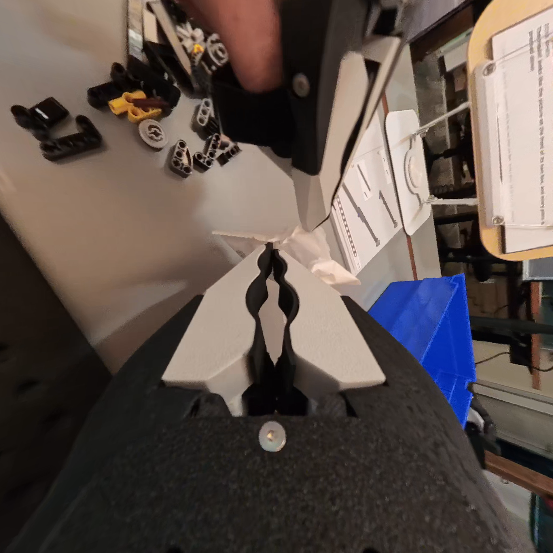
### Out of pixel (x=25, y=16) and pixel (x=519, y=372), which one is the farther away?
Pixel (x=519, y=372)

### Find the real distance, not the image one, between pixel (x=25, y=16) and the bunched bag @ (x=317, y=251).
207 mm

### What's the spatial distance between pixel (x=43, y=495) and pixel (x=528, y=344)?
2224 mm

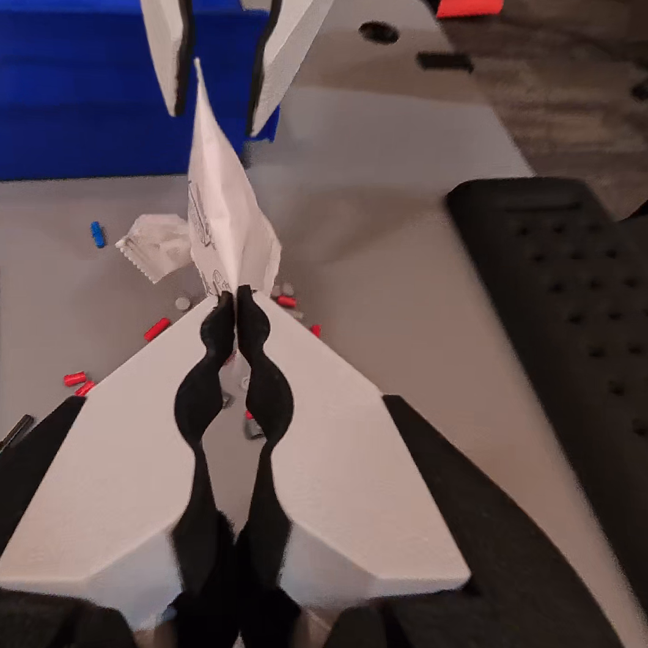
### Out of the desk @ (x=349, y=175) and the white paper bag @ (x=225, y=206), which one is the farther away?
The desk

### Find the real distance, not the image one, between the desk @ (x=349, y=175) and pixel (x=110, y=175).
158 mm

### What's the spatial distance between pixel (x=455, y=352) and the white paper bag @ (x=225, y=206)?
181 mm

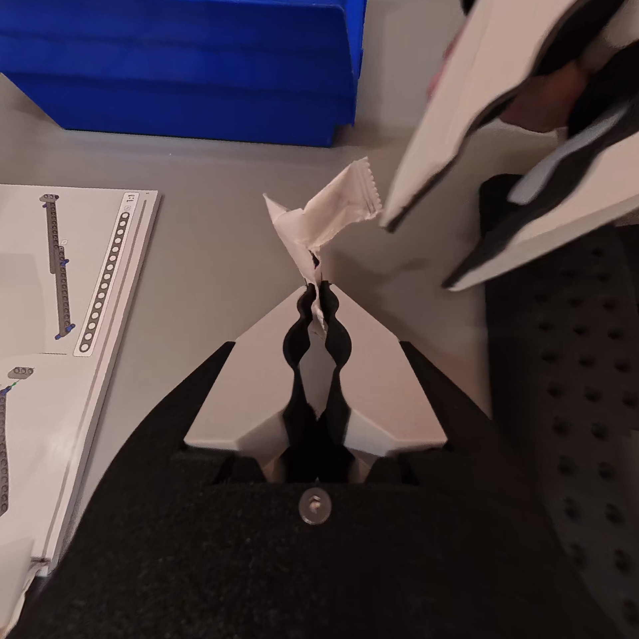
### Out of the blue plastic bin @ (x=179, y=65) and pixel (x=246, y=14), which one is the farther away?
The blue plastic bin @ (x=179, y=65)

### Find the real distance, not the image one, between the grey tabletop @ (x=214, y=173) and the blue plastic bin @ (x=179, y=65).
72 mm

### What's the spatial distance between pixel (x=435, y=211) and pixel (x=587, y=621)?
246 mm

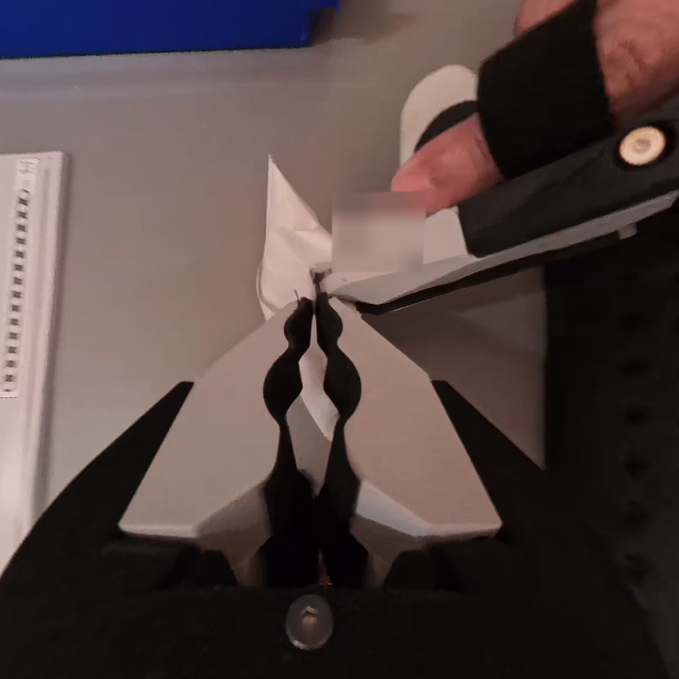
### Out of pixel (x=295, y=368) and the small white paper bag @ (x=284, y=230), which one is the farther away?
The small white paper bag @ (x=284, y=230)

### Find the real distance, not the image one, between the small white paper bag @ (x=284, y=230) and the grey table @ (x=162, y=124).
145 mm

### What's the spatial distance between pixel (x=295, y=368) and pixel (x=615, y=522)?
163 mm

